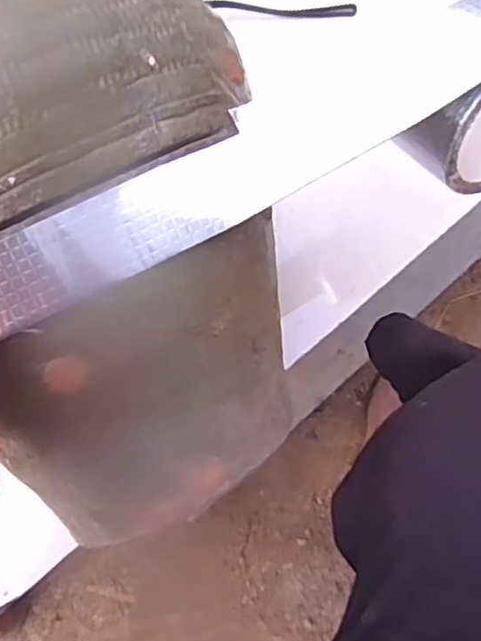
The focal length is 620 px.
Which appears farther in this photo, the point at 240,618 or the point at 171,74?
the point at 240,618

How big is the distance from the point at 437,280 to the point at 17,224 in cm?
66.9

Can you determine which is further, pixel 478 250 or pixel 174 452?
pixel 478 250

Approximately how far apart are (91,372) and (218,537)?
0.563m

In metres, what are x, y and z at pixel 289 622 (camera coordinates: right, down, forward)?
(0.053, 0.350, 0.760)

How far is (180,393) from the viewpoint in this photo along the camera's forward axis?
0.277 metres

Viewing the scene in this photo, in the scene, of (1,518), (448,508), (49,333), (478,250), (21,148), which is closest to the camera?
(21,148)

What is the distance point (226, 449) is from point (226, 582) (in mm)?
523

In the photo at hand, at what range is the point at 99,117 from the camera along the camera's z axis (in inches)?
9.46

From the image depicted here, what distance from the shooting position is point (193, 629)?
0.744m

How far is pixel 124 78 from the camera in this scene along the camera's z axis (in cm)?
24.3

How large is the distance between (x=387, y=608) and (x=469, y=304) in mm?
577

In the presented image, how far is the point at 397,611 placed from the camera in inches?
13.87

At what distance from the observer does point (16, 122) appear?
224 millimetres

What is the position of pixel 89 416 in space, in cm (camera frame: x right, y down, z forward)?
(-6.7, 4.2, 26.8)

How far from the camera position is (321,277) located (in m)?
0.636

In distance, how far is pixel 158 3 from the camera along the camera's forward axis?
255 millimetres

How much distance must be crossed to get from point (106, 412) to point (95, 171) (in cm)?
10.4

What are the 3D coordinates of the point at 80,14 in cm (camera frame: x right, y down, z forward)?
(-6.4, -12.3, 23.5)

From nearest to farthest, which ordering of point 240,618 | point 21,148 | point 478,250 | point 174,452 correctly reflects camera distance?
point 21,148 < point 174,452 < point 240,618 < point 478,250

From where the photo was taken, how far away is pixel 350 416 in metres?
0.816

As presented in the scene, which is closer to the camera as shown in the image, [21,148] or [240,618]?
[21,148]

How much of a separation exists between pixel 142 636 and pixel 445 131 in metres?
0.667
